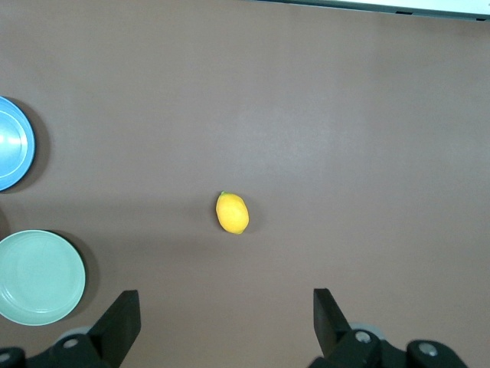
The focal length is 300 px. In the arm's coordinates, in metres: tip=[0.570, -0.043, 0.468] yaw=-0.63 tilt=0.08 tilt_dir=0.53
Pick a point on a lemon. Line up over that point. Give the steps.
Lemon: pixel (231, 212)
Where the gripper would land: (232, 206)
Error right in the picture ~ -0.003 m
Error up in the picture ~ -0.012 m
Picture right, in the arm's axes = (cos(yaw), sin(yaw)) = (cos(-0.63), sin(-0.63)) = (0.808, -0.589)
Picture up, in the arm's axes = (-sin(yaw), cos(yaw)) = (0.589, 0.808)
Move = error right * picture right + error up * picture up = -0.003 * (0.808, -0.589) + (-0.012) * (0.589, 0.808) = (-0.009, -0.008) m
Goal = tip + move = (0.570, -0.043) + (-0.009, -0.008) = (0.561, -0.051) m
Distance to move = sqrt((-0.009)**2 + (-0.008)**2) = 0.012 m
Already lined up (within 0.02 m)? 0.012 < 0.02, so yes
